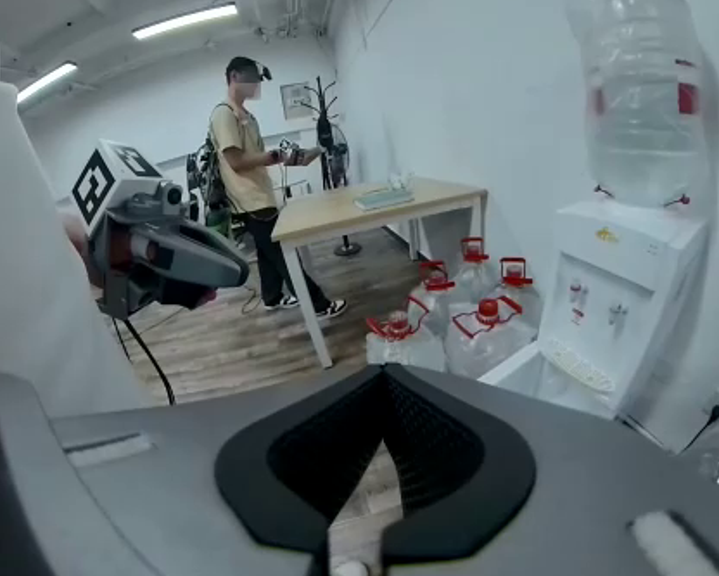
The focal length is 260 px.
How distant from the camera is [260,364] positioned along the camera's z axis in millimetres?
1499

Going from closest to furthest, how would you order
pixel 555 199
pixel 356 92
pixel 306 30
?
pixel 555 199 < pixel 356 92 < pixel 306 30

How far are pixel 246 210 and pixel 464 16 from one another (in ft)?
5.093

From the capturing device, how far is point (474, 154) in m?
1.109

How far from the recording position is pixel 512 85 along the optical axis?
0.723 meters

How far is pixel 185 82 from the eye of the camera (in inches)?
114.37

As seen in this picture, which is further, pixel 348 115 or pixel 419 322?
pixel 348 115

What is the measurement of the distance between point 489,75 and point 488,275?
90.0cm

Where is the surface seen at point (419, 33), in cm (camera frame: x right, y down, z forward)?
(33.8, -156.4, 113.1)

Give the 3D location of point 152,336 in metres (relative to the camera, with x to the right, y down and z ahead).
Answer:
(-1.676, 0.443, 1.893)

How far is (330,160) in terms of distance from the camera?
7.797 ft

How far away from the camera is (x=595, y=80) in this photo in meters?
0.295

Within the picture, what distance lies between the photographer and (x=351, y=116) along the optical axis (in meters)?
3.076

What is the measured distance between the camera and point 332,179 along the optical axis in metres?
2.452

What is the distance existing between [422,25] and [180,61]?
404.5 centimetres

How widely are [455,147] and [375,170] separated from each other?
1.605 meters

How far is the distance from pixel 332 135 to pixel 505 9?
1805mm

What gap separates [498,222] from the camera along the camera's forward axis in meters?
1.096

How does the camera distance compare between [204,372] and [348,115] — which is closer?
[204,372]

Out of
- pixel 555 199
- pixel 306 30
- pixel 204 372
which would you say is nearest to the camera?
pixel 555 199

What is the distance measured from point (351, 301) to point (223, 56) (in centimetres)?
425.4

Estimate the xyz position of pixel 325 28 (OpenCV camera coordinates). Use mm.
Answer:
(-676, -4120, 2992)
